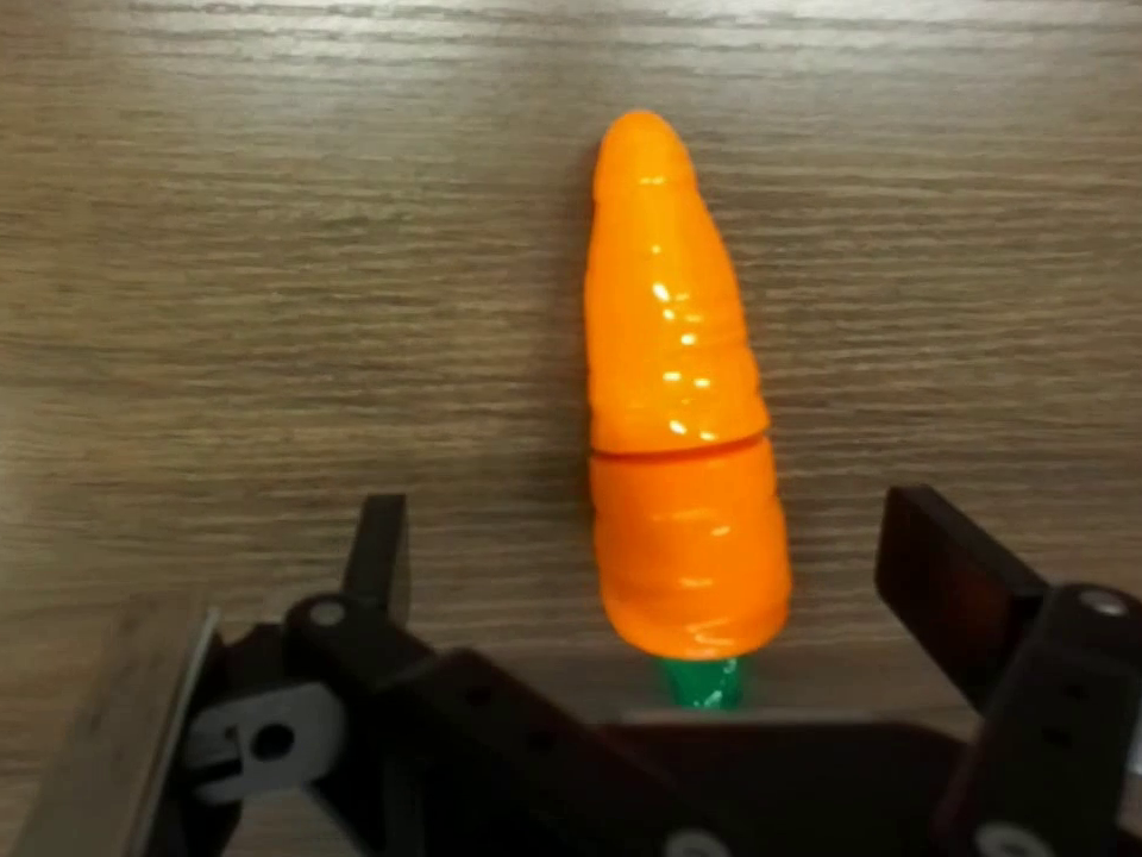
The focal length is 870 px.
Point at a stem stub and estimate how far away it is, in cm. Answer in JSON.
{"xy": [706, 682], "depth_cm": 15.7}
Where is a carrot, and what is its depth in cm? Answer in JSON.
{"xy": [677, 358], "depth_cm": 14.7}
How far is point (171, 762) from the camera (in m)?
0.092
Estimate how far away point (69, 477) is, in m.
0.183
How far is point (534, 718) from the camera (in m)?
0.090
